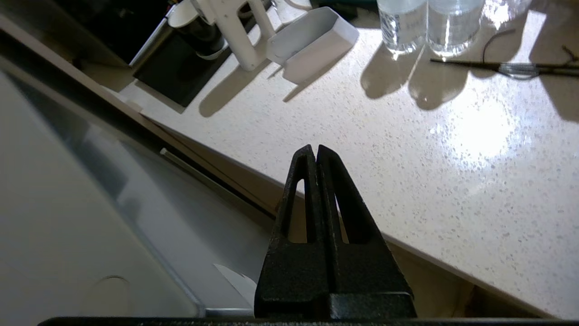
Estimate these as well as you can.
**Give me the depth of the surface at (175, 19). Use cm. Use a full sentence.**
The surface at (175, 19) has a depth from the camera of 60.0 centimeters.

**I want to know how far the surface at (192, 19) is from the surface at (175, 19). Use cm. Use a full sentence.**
The 3D distance between the surface at (192, 19) and the surface at (175, 19) comes to 5.0 centimeters.

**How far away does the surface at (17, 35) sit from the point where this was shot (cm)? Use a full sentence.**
Measured from the camera, the surface at (17, 35) is 46.7 centimeters away.

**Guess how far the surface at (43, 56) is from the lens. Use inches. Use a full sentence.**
The distance from the camera to the surface at (43, 56) is 19.2 inches.

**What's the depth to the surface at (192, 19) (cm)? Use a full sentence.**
The z-distance from the camera to the surface at (192, 19) is 57.6 centimeters.

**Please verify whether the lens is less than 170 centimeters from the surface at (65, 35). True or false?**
True

